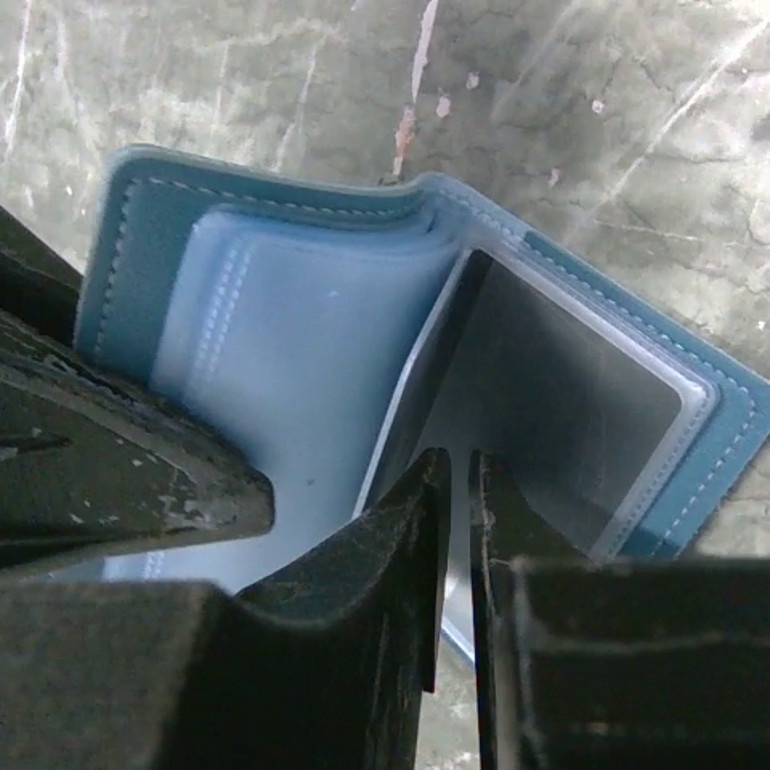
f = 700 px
Is it a move to the right to line the TCP up with the card holder at x=368, y=324? Reply YES or NO.
NO.
